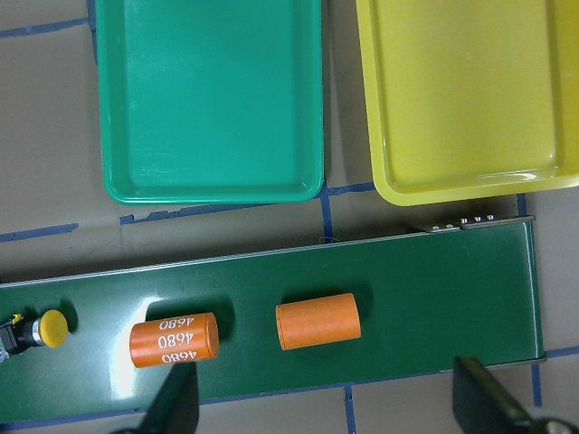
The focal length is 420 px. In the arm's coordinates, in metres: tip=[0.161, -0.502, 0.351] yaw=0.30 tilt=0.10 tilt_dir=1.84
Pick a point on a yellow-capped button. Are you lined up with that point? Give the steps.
Yellow-capped button: at (52, 327)
Spot straight below the gripper: (303, 268)
Offset right in the picture: about -0.260 m
Offset up in the picture: about -0.055 m
Picture right, in the arm's axes = (cos(yaw), sin(yaw)) = (cos(0.30), sin(0.30)) = (0.955, 0.296)
Picture up, in the arm's axes = (-sin(yaw), cos(yaw)) = (-0.296, 0.955)
Move = offset right * picture right + offset up * picture up = -0.260 * (0.955, 0.296) + (-0.055) * (-0.296, 0.955) = (-0.232, -0.129) m
New position = tip + move = (0.161, -0.502) + (-0.232, -0.129) = (-0.071, -0.631) m
Length of the move = sqrt((-0.232)^2 + (-0.129)^2) = 0.265 m
Lined up (within 0.02 m)? 0.265 >= 0.02, so no
